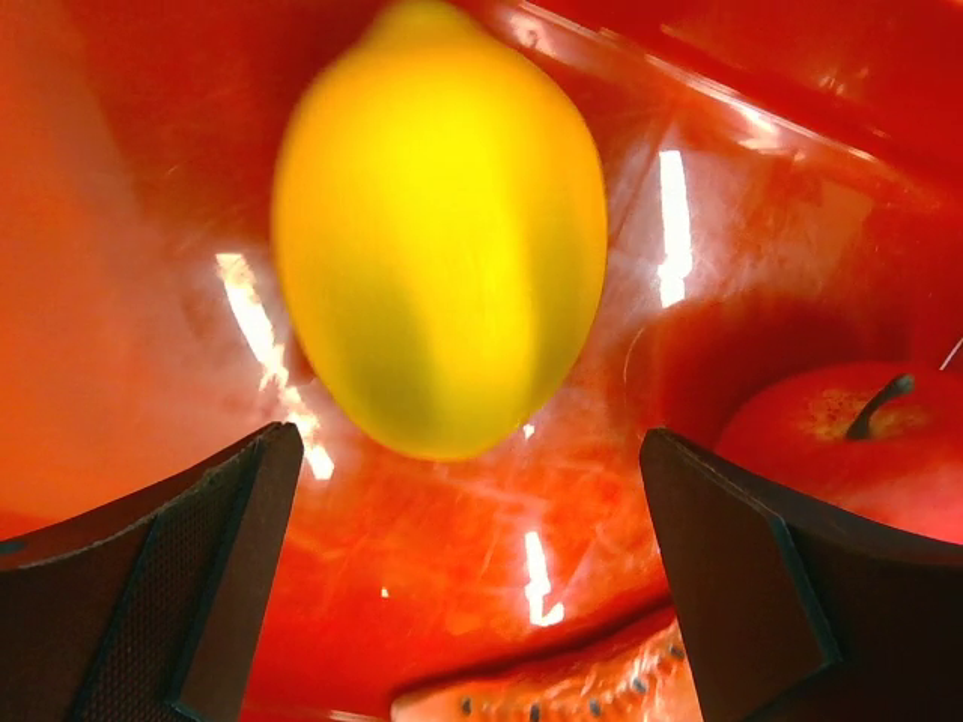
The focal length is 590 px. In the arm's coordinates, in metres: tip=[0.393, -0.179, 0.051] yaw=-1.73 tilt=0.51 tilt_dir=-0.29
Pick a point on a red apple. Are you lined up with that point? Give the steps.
Red apple: pixel (859, 438)
Where the gripper would land: (463, 387)
Error right in the picture ≈ 0.091 m
Error up in the picture ≈ 0.005 m, ignoring height (the point only appears below the landing spot because of the viewpoint)
Picture right, in the arm's axes = (cos(yaw), sin(yaw)) = (cos(-1.73), sin(-1.73)) = (-0.159, -0.987)
Picture up, in the arm's axes = (-sin(yaw), cos(yaw)) = (0.987, -0.159)
Move = error right × picture right + error up × picture up = 0.091 × (-0.159, -0.987) + 0.005 × (0.987, -0.159) = (-0.010, -0.091) m
Goal = tip + move = (0.393, -0.179) + (-0.010, -0.091) = (0.383, -0.270) m
Length of the move = √((-0.010)² + (-0.091)²) = 0.092 m
Lined up (within 0.02 m)? 0.092 ≥ 0.02, so no
